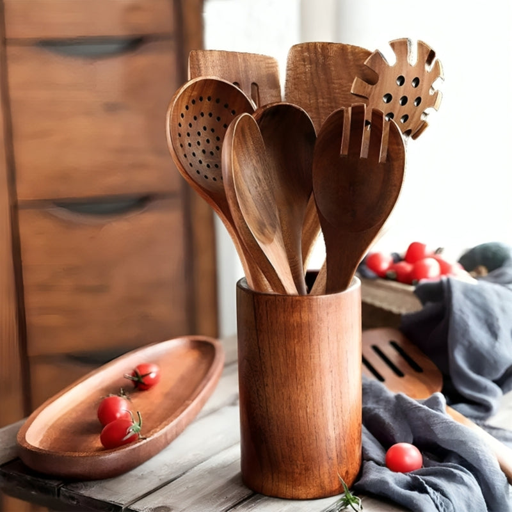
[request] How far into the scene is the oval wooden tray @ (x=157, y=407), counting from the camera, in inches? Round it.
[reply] 44 inches
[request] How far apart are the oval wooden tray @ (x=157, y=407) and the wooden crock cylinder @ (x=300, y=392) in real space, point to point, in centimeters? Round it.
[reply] 23 centimeters
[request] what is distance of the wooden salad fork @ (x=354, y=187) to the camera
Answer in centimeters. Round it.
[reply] 92 centimeters
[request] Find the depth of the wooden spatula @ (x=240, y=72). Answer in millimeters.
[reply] 999 millimeters
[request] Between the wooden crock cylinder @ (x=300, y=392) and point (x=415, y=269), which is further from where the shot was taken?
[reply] point (x=415, y=269)
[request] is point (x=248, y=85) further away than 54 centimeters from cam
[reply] yes
